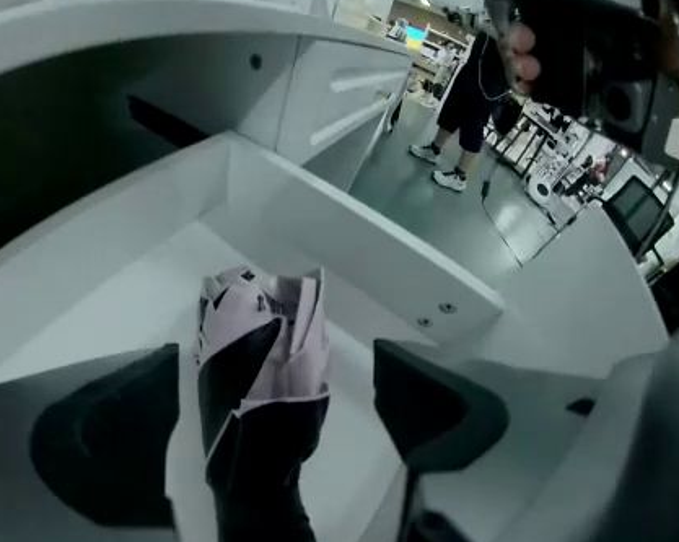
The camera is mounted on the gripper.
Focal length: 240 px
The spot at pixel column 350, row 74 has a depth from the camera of 10.2in.
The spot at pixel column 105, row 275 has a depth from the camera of 6.2in.
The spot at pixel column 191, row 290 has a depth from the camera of 7.8in.
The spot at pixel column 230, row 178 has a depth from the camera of 9.5in.
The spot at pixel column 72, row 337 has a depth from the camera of 5.1in.
